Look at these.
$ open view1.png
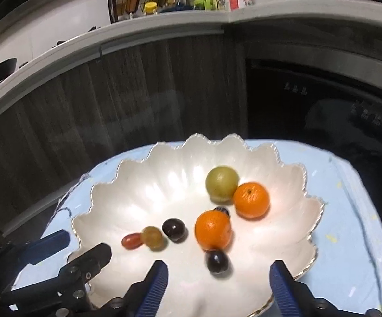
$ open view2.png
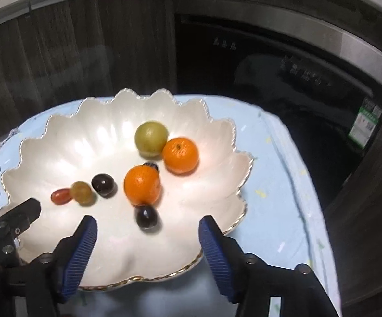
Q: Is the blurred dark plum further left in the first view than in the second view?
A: no
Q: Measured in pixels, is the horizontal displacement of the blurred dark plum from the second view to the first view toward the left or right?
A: right
